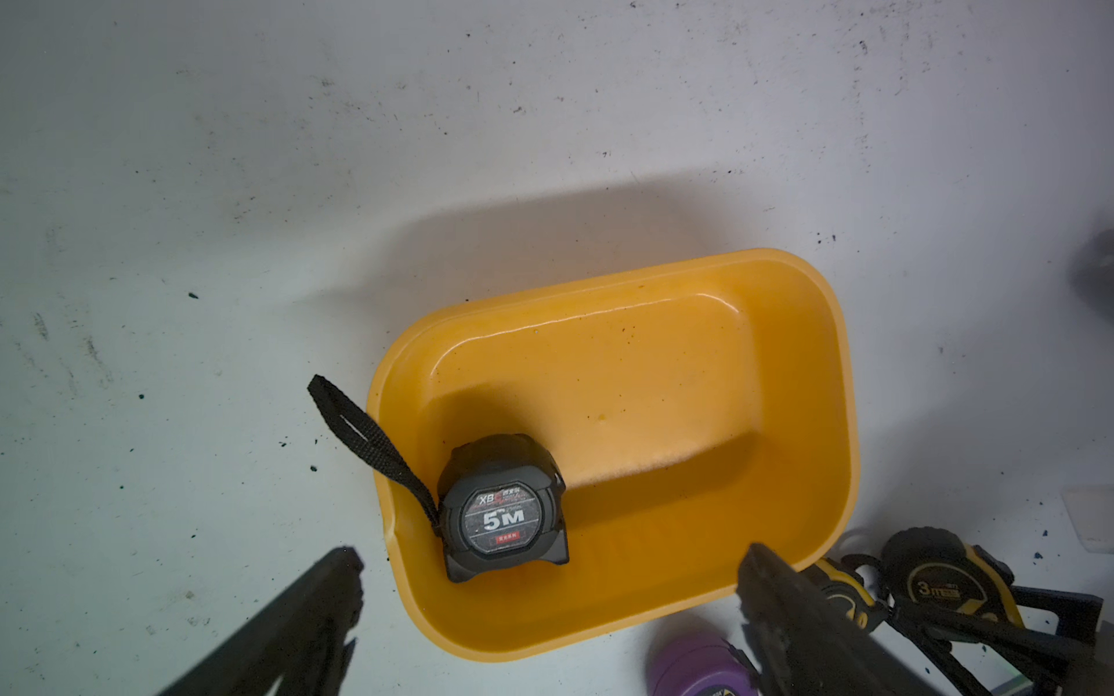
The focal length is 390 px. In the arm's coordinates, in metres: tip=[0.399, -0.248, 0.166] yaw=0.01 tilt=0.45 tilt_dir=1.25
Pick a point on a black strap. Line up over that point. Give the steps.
Black strap: at (350, 424)
Spot straight below the gripper: (513, 419)
Offset right in the image ≈ -0.075 m
Offset up in the image ≈ 0.016 m
Image right, in the arm's axes = (cos(yaw), sin(yaw)) = (cos(0.01), sin(0.01)) = (1.000, 0.010)
Image up, in the arm's axes = (-sin(yaw), cos(yaw)) = (-0.010, 1.000)
Move = offset right × image right + offset up × image up = -0.075 × (1.000, 0.010) + 0.016 × (-0.010, 1.000) = (-0.075, 0.015) m
Goal = tip + move = (0.399, -0.248) + (-0.075, 0.015) = (0.324, -0.233) m
Distance to move = √((-0.075)² + 0.015²) = 0.076 m
Lined up already (within 0.02 m)? 0.076 ≥ 0.02, so no
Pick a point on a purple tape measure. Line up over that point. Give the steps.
Purple tape measure: at (698, 668)
Spot straight below the gripper: (513, 419)
Offset right in the image ≈ 0.121 m
Offset up in the image ≈ -0.160 m
Image right, in the arm's axes = (cos(yaw), sin(yaw)) = (cos(0.01), sin(0.01)) = (1.000, 0.010)
Image up, in the arm's axes = (-sin(yaw), cos(yaw)) = (-0.010, 1.000)
Move = offset right × image right + offset up × image up = 0.121 × (1.000, 0.010) + (-0.160) × (-0.010, 1.000) = (0.123, -0.159) m
Goal = tip + move = (0.399, -0.248) + (0.123, -0.159) = (0.522, -0.407) m
Distance to move = √(0.123² + (-0.159)²) = 0.201 m
Lined up already (within 0.02 m)? 0.201 ≥ 0.02, so no
